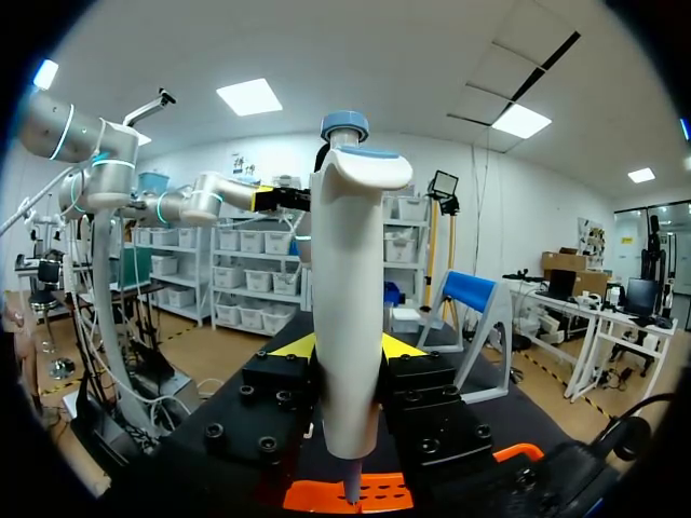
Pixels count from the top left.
Prompt: How much distance separates the camera from the surface at <504, 123>? Measure in feet. Number only.
Response: 6.1

Prompt: How far back from the lens is the surface at <260, 169>? Measure in feet. Number only.
Response: 9.1

Prompt: From where the camera sits, does the surface at <323, 86> lie nearer than the surface at <410, 108>? (yes/no)
Response: yes

Prompt: How far back from the lens is the surface at <322, 57>? Measure in feet. Number only.
Response: 4.5

Prompt: From the viewpoint of this shot, is the surface at <368, 117> under 5 ft away? (yes/no)
Response: no

Prompt: I want to know how far the surface at <262, 133> is from the camera. Measure in feet. Number only.
Response: 9.0

Prompt: distance from the surface at <322, 57> to the surface at <504, 123>? Measure in feet. Number only.
Response: 6.8

